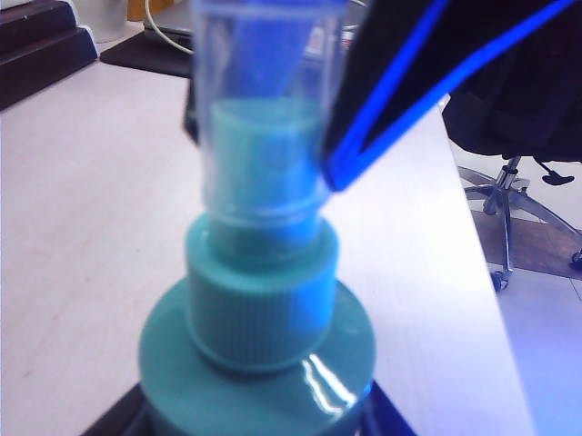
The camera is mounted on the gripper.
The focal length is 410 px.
* **Euclidean distance to the sprayer at pixel x=258, y=308 from fingertips:** 37 millimeters
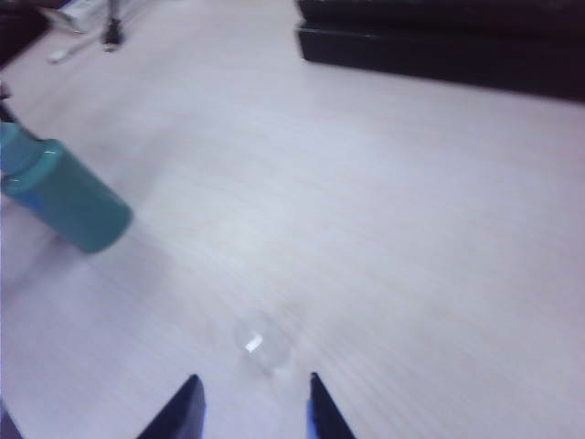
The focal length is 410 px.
* **Euclidean distance to the lid at pixel x=259, y=343 from fingertips:** 126 millimeters
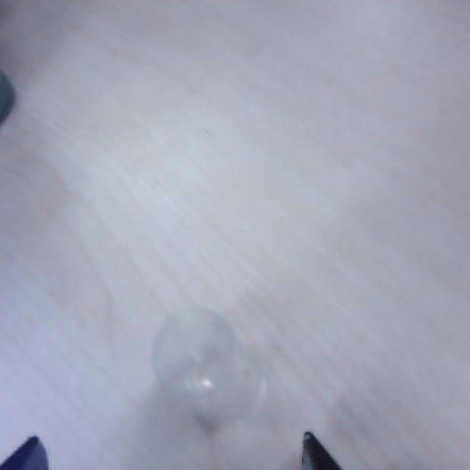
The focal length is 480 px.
* **Euclidean distance to the lid from fingertips:** 39 millimeters
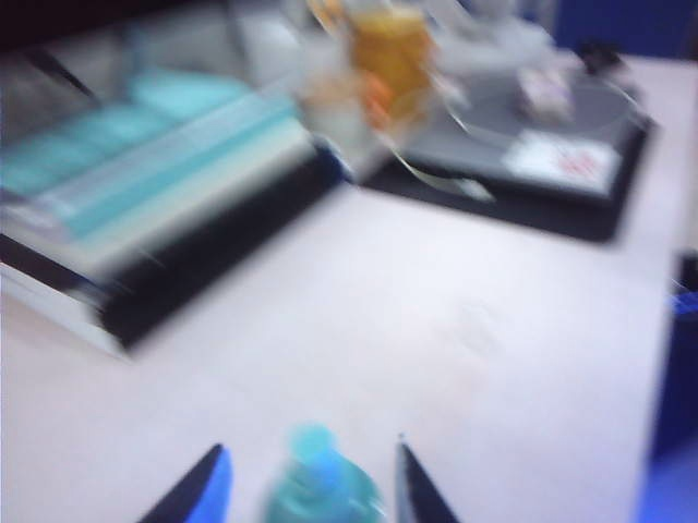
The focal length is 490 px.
* **Euclidean distance to the sprayer at pixel x=319, y=488 from fingertips:** 72 millimeters
